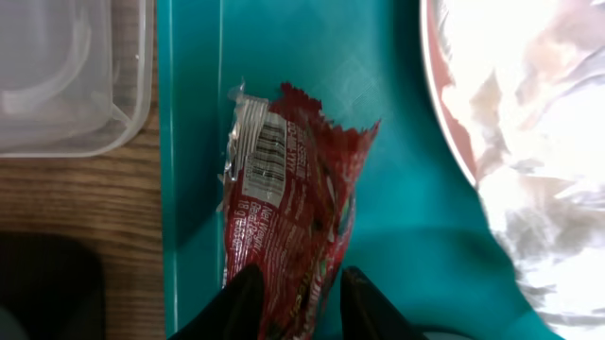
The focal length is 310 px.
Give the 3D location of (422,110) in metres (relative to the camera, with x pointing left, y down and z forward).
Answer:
(-0.045, -0.023, 0.116)

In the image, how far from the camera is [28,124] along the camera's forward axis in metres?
0.109

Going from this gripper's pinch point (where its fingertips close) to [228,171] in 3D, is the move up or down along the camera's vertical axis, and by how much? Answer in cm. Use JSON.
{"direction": "up", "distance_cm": 3.4}

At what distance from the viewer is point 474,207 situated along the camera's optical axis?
125 millimetres

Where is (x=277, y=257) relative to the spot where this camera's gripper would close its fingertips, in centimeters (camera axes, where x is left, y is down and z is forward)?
(0.8, -0.3, 1.3)

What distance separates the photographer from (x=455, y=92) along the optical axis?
0.293ft

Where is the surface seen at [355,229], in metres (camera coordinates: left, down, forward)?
(-0.021, 0.023, 0.125)

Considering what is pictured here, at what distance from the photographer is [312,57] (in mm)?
112

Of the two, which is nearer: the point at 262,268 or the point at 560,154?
the point at 560,154

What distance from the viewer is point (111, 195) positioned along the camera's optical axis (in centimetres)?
12.1

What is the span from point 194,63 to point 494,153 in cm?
9.9

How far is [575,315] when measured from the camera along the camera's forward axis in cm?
8.1

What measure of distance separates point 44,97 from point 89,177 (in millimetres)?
32

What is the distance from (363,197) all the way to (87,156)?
108mm

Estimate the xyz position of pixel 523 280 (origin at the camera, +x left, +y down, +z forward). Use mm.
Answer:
(-62, 31, 86)

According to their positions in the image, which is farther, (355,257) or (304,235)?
(355,257)

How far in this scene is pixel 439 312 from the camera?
0.134m

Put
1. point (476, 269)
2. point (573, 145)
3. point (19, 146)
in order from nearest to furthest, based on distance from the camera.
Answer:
point (573, 145)
point (19, 146)
point (476, 269)

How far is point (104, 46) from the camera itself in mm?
106

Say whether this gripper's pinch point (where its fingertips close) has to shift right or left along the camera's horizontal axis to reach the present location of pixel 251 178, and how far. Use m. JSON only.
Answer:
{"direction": "left", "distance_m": 0.018}

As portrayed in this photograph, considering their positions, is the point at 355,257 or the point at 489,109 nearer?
the point at 489,109

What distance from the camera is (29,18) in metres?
0.103

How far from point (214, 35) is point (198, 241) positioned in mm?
76

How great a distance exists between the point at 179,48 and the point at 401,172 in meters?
0.091

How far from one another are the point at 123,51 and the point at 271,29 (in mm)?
53

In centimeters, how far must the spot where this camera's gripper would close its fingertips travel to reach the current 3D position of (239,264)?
3.2

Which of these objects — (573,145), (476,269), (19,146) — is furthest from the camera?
(476,269)
